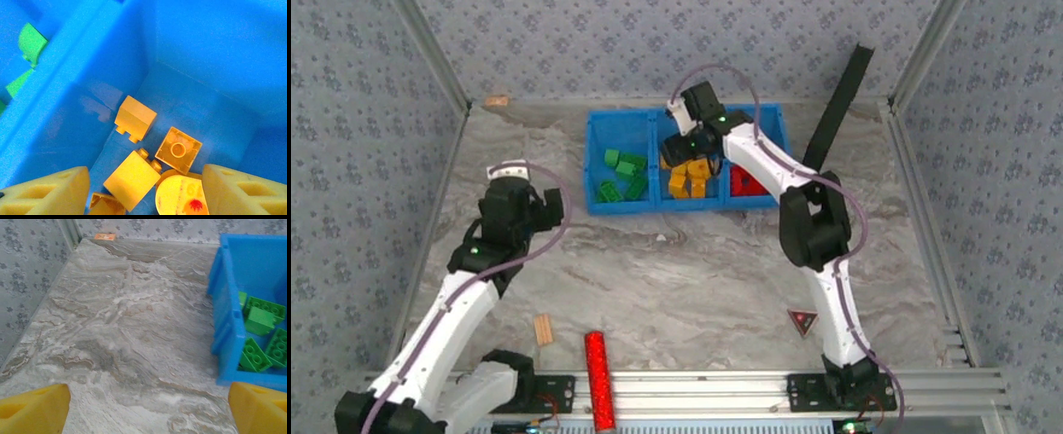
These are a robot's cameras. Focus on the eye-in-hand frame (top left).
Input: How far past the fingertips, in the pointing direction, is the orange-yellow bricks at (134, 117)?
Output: 7.1cm
